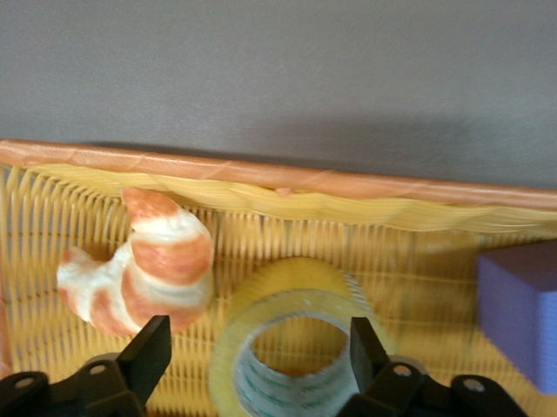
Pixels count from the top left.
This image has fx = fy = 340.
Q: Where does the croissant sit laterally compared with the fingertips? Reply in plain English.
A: Estimate: 6.6 centimetres to the left.
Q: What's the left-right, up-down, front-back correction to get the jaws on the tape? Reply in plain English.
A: Move the gripper 1.4 centimetres to the right, 1.7 centimetres up and 2.3 centimetres forward.
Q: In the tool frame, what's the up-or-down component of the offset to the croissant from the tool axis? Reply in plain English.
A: I'd say 2.8 centimetres up.
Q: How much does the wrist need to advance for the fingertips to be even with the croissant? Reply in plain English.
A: Something like 2.5 centimetres.
